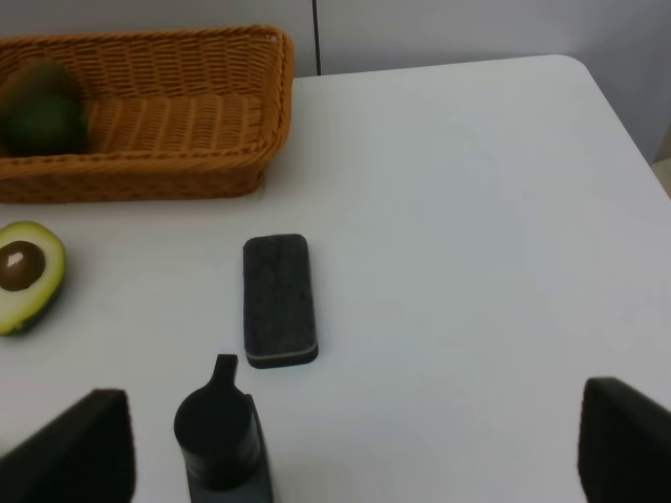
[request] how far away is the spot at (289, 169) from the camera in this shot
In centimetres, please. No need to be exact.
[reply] Looks like 56 cm.
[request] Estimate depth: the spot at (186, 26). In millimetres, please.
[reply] Roughly 631 mm from the viewpoint.
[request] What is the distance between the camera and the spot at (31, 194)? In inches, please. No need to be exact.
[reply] About 21 in from the camera.
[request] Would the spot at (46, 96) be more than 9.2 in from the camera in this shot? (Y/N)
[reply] Y.
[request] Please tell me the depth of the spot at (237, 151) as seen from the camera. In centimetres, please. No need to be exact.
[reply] 48 cm or so.
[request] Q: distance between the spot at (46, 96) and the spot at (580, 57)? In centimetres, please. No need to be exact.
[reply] Looks like 53 cm.
